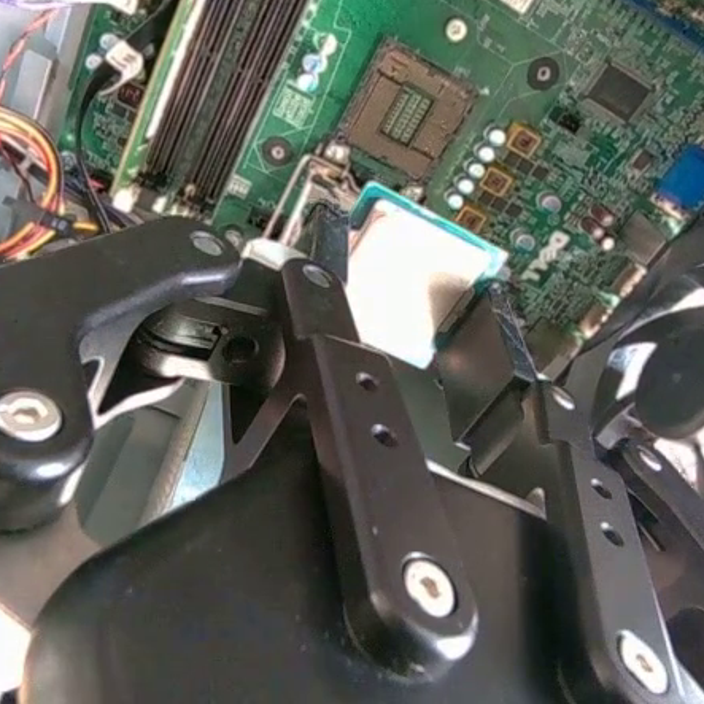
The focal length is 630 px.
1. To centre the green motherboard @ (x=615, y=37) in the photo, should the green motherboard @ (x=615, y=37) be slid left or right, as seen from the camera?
left
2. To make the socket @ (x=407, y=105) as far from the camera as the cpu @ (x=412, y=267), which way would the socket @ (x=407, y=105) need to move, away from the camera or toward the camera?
toward the camera
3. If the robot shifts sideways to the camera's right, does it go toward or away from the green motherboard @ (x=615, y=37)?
toward
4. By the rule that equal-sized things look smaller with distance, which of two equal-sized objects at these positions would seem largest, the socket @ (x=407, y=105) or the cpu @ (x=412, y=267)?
the cpu
